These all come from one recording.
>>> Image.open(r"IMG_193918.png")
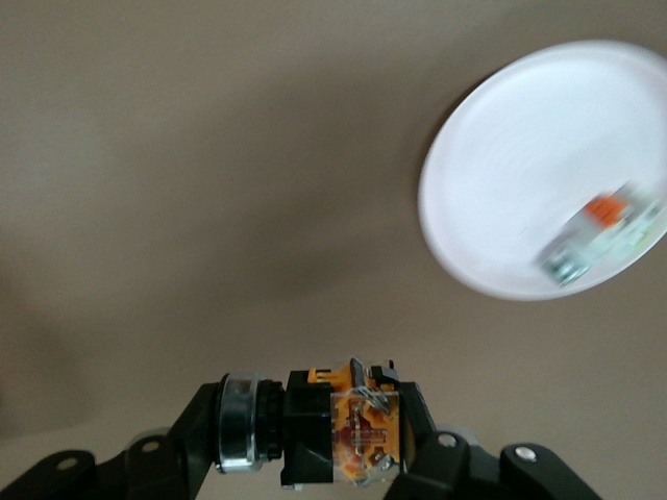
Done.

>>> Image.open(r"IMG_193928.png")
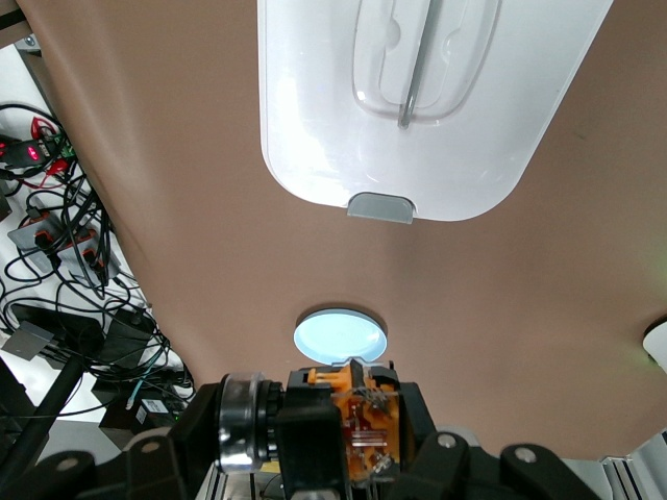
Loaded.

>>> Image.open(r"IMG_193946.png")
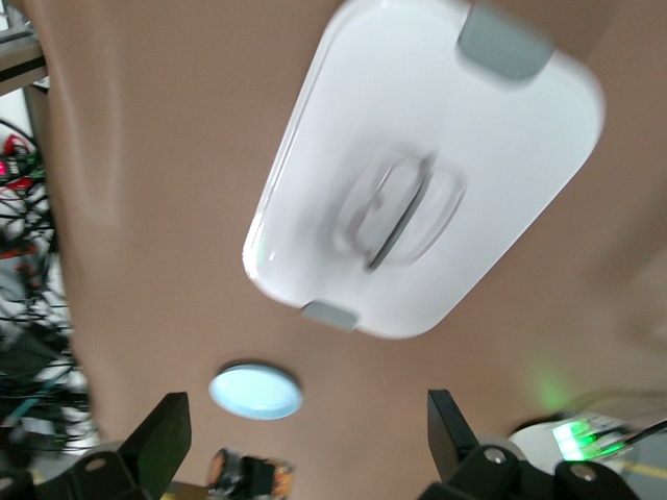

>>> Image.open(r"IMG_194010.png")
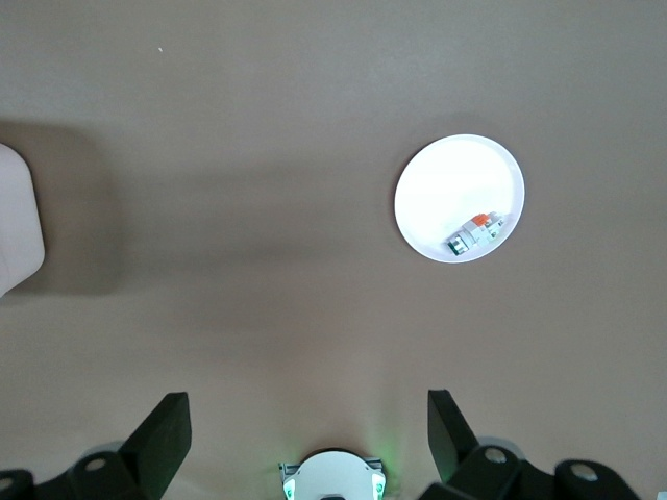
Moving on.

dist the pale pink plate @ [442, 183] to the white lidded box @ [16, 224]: 57.4cm.
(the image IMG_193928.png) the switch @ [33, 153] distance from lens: 56.0cm.
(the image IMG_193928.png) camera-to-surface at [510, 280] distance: 67.3cm.
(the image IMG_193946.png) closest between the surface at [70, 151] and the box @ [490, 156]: The box @ [490, 156].
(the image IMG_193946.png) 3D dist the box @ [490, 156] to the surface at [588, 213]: 29.4cm.
